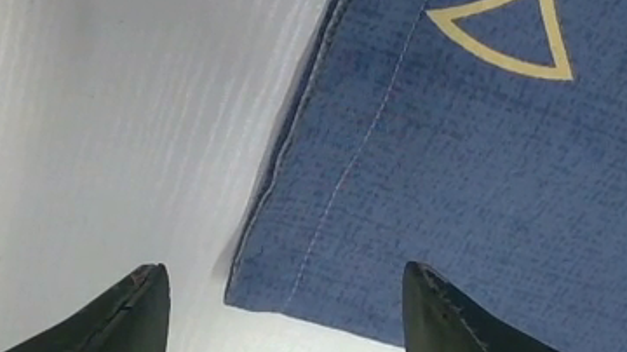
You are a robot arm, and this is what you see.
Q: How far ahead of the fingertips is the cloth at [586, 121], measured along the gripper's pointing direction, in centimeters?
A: 7.0 cm.
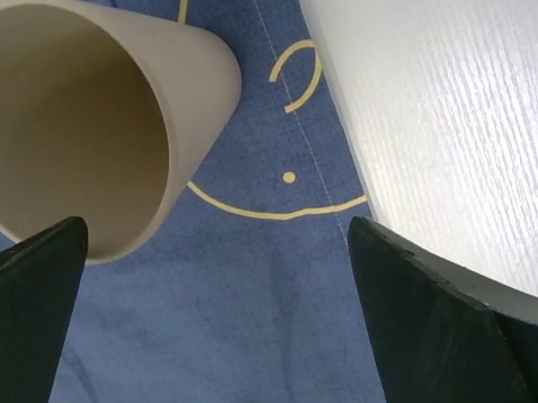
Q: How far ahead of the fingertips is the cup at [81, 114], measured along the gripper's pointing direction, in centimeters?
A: 6.2 cm.
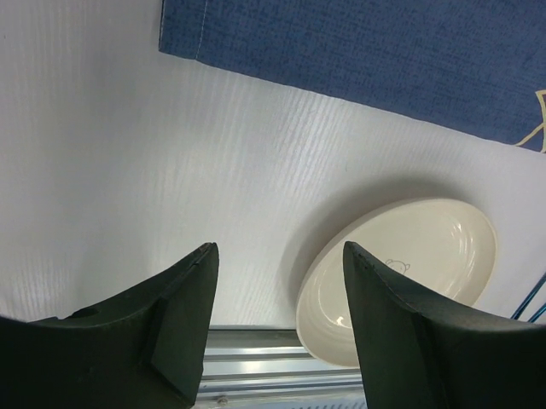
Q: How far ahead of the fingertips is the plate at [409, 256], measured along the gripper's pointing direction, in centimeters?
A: 8.6 cm.
